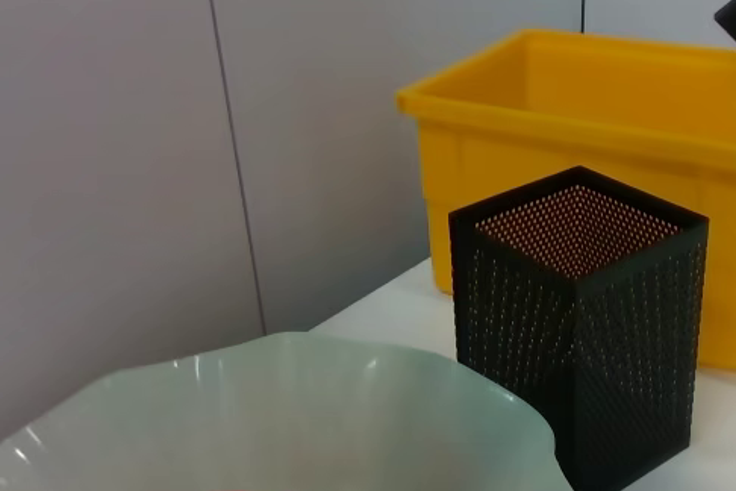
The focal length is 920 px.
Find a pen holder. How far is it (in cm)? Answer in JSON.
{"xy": [564, 323], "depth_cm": 32.0}
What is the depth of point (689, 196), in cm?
40.1
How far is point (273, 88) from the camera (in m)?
0.500
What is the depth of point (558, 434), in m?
0.345
